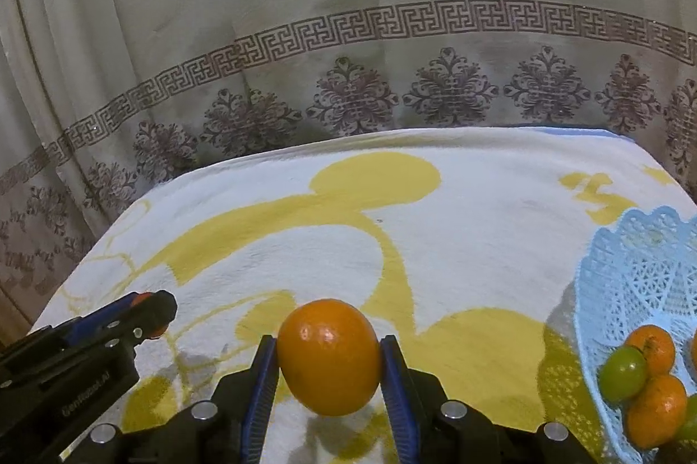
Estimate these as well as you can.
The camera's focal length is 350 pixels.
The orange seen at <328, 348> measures 3.4 cm across.
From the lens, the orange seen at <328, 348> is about 10.5 cm away.
